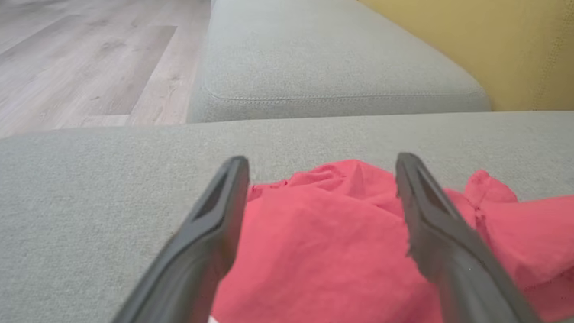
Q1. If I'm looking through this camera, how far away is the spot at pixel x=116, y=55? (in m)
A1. 1.804

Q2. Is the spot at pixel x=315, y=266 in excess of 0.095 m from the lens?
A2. Yep.

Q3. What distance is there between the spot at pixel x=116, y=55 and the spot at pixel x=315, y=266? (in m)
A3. 1.903

